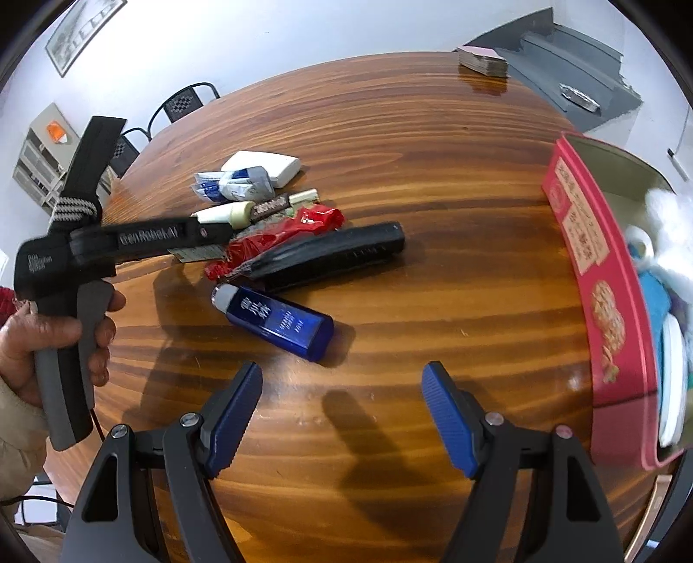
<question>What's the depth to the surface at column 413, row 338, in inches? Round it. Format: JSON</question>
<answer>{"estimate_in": 6}</answer>
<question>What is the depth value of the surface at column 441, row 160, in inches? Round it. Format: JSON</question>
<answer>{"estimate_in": 8}</answer>
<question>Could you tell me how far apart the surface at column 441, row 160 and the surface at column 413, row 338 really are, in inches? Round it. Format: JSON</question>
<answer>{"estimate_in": 7}</answer>
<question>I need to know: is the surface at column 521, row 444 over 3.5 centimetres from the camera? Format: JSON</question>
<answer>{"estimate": true}</answer>
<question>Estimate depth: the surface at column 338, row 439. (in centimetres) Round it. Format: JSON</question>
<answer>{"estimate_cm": 13}</answer>
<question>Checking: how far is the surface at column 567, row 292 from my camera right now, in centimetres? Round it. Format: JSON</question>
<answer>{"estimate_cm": 13}</answer>
